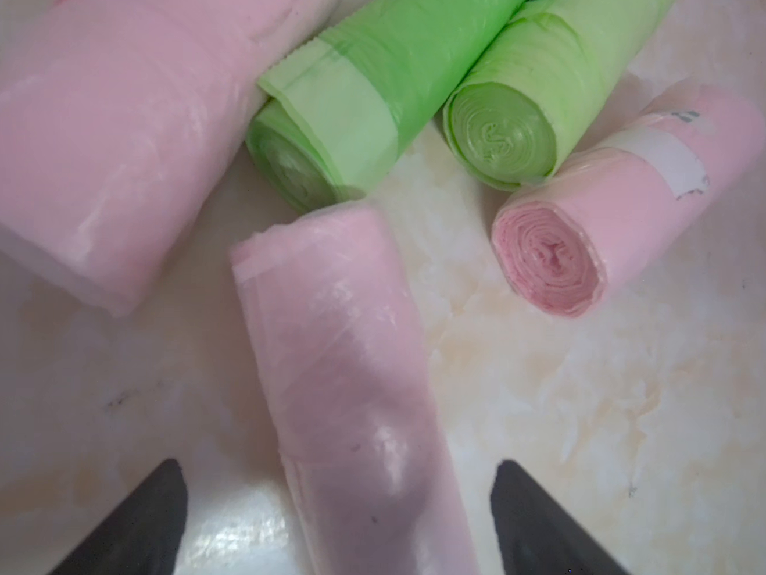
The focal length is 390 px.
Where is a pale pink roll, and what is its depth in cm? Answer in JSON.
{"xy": [580, 233], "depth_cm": 13.6}
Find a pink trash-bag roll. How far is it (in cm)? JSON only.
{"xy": [77, 155], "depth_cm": 8.1}
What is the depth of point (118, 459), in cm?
11.6
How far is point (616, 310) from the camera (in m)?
0.20
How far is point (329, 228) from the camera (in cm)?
9.7
